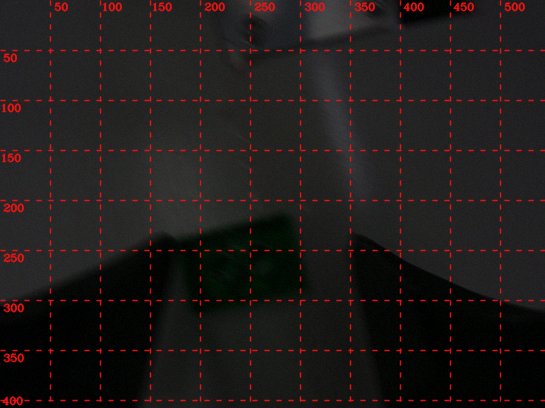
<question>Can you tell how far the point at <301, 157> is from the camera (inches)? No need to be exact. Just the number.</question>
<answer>6</answer>
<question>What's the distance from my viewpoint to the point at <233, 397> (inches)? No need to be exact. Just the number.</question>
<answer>6</answer>
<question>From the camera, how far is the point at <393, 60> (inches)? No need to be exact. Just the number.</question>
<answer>7</answer>
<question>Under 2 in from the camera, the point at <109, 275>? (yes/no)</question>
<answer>no</answer>
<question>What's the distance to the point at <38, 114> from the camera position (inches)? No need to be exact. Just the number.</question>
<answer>6</answer>
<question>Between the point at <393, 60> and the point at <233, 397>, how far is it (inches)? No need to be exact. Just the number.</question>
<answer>7</answer>
